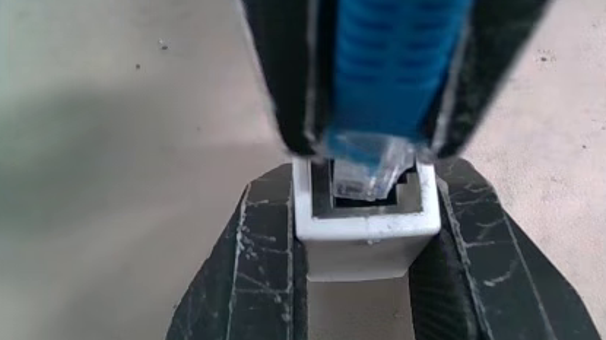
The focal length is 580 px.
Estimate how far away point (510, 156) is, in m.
0.100
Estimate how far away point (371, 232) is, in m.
0.074
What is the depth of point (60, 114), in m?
0.112
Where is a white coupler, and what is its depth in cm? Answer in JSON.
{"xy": [367, 222], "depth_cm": 7.4}
